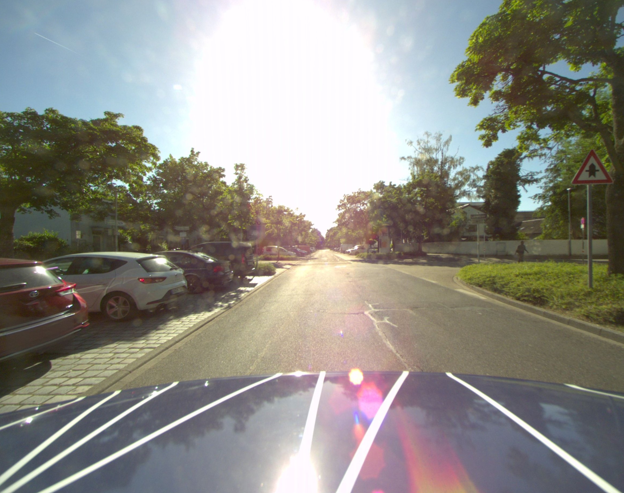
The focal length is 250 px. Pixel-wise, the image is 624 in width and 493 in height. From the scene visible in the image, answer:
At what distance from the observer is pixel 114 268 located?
17.9 ft

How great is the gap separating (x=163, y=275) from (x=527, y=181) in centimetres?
3340

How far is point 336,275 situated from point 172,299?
8.65 m

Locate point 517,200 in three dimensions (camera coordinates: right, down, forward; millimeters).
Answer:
(22529, -4961, 25788)

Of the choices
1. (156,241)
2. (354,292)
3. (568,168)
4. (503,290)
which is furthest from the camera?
(156,241)

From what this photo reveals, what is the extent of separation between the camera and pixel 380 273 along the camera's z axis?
13.5 meters

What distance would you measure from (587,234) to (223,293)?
4464cm

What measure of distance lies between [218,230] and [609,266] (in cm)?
3317

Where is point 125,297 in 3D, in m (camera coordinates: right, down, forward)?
(-3.82, 1.04, 5.22)

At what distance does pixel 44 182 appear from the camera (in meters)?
11.4

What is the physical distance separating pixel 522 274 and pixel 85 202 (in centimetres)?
2143

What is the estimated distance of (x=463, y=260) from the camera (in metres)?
22.5

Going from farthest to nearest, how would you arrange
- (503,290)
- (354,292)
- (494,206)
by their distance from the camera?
(494,206), (354,292), (503,290)

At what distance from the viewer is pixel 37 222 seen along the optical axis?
23.6 metres

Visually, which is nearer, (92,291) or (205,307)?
(92,291)

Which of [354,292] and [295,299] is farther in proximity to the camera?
[354,292]

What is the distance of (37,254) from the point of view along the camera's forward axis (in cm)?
1484

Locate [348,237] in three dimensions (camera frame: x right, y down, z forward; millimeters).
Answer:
(10041, -2382, 65776)

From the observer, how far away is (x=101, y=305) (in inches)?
210

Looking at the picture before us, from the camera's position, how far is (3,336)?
9.50 feet

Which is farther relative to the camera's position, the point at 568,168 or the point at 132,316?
the point at 568,168

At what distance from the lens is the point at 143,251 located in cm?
2641

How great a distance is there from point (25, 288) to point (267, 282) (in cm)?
869
